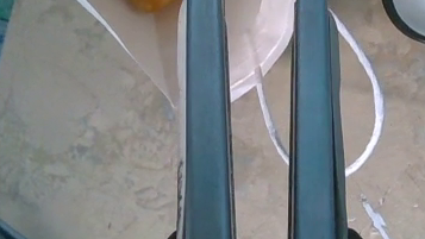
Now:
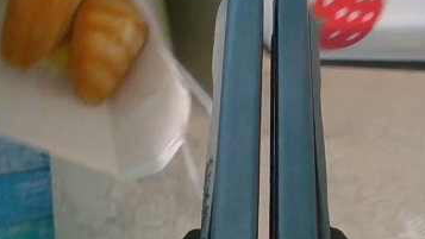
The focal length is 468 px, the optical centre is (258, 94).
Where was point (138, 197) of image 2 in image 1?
[133, 132]
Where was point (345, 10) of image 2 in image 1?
out of view
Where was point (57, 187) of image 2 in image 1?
[0, 96]
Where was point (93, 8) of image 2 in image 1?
out of view
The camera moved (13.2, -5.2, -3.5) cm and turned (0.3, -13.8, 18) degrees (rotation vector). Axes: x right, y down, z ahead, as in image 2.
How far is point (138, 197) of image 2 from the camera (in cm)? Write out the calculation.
In image 1: (133, 132)
Lens distortion: small
Without the rotation = (133, 132) rotated by (-0.3, 13.8, -18) degrees = (264, 152)
Disparity in x = 264 - 138 = 126 px
Pixels from centre = 264 - 258 = 6 px
Depth = (focal length * move right - pixels from centre * move ahead) / disparity = (468 * 13.2 - 6 * (-3.5)) / 126 = (6177.6 - (-21)) / 126 = 6198.6 / 126 = 49.2 cm
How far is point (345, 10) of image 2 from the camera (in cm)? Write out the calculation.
In image 1: out of view, so can't triangulate
Estimated depth ≈ 27.4 cm
